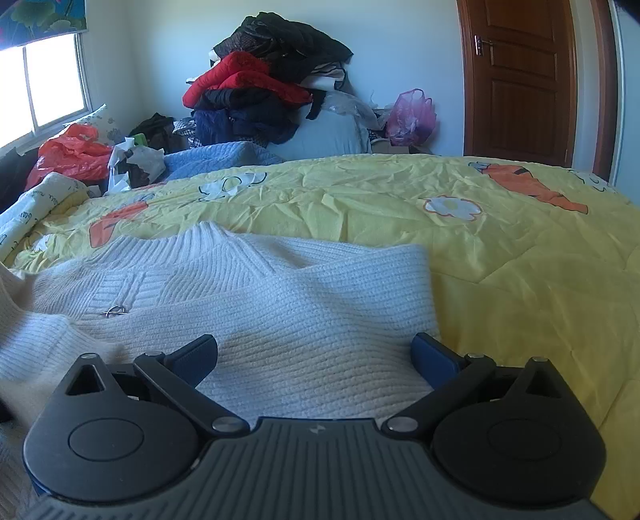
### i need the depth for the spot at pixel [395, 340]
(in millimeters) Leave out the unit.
136

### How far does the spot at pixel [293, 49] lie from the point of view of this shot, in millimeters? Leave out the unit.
1320

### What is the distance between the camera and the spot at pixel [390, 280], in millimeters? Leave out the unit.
157

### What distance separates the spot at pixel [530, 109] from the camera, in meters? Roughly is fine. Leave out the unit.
1.38

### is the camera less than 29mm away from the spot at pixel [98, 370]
No.

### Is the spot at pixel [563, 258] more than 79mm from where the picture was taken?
Yes.

